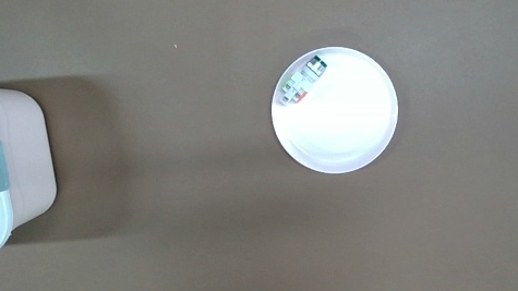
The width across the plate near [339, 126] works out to 18.4 cm.
